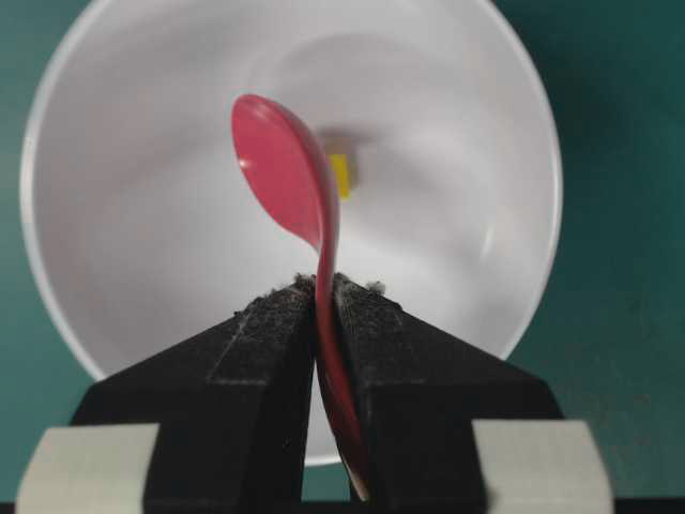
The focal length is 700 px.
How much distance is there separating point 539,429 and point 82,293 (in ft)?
0.554

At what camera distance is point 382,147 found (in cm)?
24.7

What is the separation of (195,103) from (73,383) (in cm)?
12.5

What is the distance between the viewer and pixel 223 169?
9.83 inches

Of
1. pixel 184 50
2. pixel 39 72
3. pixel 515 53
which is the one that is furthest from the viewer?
pixel 39 72

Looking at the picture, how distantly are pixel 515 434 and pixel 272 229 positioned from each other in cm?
18.3

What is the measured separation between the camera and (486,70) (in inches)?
8.06

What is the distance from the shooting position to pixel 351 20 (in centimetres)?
22.9

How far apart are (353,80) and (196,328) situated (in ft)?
0.332

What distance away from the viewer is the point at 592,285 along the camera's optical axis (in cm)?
25.3

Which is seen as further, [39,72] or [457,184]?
[39,72]

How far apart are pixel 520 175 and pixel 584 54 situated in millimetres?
76

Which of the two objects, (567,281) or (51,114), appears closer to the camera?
(51,114)

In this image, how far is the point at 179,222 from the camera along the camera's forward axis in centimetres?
24.4

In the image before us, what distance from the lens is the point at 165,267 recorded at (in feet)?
0.783

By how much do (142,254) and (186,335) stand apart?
1.23 inches

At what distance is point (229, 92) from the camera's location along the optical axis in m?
0.242

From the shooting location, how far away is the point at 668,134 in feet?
0.812

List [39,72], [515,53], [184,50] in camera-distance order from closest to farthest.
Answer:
[515,53], [184,50], [39,72]

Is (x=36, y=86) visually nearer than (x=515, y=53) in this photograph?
No

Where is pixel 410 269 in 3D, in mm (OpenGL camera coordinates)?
(25, -1, -241)

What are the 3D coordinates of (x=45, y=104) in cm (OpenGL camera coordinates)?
(-8.5, 4.7, -20.1)

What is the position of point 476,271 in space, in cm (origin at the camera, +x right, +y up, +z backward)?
(4.3, -0.1, -21.6)
